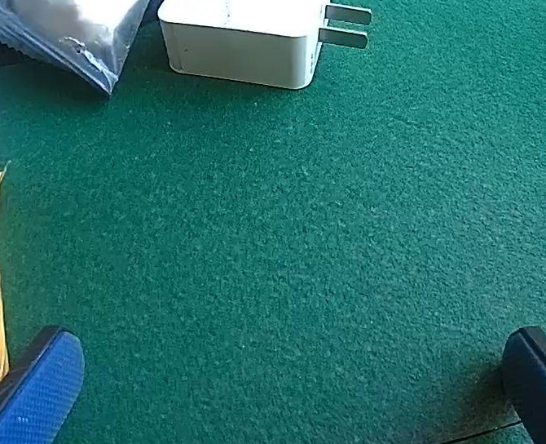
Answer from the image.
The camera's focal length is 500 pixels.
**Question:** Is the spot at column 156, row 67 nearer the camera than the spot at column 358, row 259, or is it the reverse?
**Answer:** Closer: the spot at column 358, row 259

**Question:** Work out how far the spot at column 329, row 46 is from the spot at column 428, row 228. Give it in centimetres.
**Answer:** ~7.3 centimetres

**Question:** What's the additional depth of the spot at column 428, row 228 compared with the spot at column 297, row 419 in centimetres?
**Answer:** I'd say 2.2 centimetres.

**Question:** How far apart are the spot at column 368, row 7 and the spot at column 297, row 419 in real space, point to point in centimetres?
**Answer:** Best guess: 14.3 centimetres.

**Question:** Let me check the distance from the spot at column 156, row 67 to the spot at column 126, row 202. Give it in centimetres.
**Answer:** 5.3 centimetres or so.

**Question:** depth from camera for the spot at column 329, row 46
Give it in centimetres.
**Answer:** It's about 16.2 centimetres away.

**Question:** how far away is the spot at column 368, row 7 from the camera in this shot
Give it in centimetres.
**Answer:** 17.2 centimetres or so.

